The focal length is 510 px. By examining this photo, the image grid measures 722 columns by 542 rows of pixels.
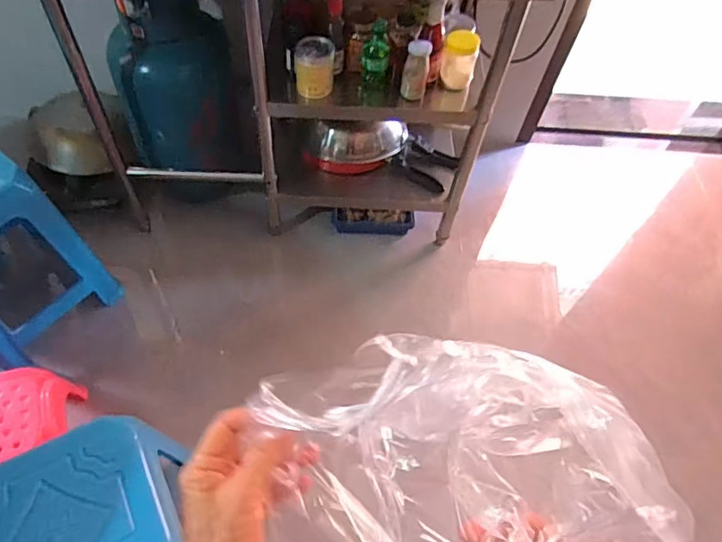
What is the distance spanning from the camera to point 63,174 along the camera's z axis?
4.883ft

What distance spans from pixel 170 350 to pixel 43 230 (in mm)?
509

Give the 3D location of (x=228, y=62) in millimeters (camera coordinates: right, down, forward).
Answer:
(-360, -563, 1355)

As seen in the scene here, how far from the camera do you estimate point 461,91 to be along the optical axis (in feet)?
3.923

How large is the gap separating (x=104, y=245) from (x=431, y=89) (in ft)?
3.419

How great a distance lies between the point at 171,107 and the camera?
1.329 m

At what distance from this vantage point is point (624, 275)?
1.662 meters

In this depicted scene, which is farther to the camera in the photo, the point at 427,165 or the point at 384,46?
the point at 427,165

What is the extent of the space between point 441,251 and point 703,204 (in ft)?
2.586

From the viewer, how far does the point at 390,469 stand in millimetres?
354

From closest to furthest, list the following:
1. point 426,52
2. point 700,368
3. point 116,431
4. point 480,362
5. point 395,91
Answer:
point 480,362
point 116,431
point 426,52
point 395,91
point 700,368

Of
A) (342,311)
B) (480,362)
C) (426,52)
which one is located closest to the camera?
(480,362)

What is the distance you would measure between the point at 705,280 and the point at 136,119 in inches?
64.20

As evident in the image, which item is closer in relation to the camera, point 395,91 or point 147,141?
point 395,91

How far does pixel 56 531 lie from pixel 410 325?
44.52 inches

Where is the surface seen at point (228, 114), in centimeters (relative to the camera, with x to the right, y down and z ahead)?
(-38.1, -44.7, 143.2)

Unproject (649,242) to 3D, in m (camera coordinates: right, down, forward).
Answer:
(0.877, -0.089, 1.661)

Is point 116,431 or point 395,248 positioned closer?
point 116,431

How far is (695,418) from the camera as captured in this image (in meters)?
1.294

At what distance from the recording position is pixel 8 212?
1.046 meters

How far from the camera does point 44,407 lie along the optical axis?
1017 millimetres

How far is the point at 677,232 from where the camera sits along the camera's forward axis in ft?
5.352

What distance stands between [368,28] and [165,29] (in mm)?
517
